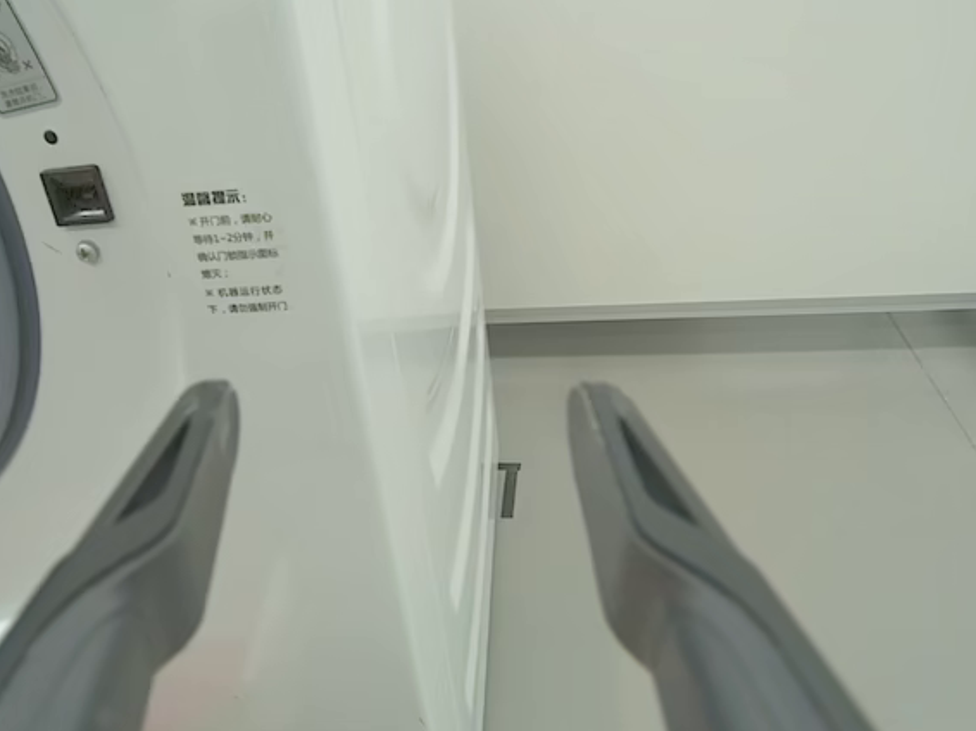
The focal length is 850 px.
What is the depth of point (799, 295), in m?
0.834
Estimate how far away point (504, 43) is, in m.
0.758
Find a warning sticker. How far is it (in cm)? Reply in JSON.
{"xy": [237, 238], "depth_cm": 25.2}
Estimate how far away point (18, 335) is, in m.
0.303
